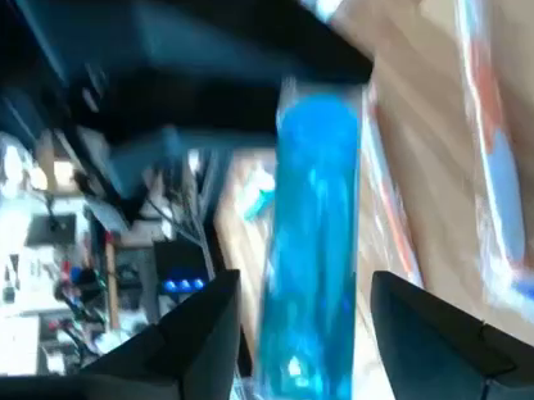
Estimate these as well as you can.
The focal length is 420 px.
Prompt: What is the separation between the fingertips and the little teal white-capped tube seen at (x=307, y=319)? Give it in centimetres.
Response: 2.5 centimetres

